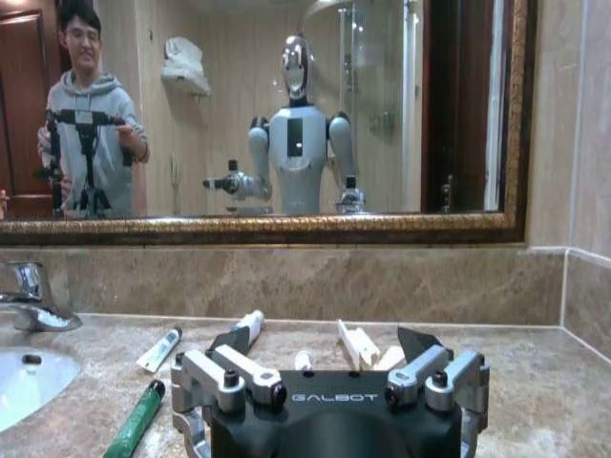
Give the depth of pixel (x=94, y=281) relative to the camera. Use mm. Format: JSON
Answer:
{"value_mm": 752}
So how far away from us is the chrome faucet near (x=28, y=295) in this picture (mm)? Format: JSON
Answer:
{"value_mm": 656}
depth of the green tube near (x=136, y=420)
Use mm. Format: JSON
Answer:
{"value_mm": 390}
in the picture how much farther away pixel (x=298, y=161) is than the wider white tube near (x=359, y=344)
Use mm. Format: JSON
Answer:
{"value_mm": 930}
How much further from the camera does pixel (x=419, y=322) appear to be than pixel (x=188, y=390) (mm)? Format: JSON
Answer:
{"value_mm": 504}
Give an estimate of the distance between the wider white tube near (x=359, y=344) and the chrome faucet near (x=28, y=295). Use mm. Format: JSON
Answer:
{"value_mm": 696}
